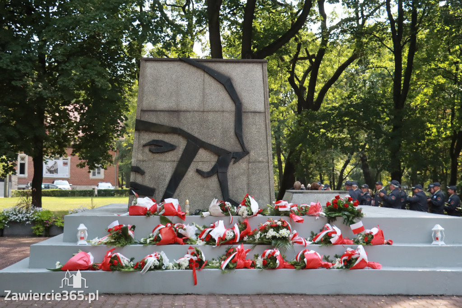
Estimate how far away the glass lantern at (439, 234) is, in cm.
773.8
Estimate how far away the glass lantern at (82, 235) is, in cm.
723.8
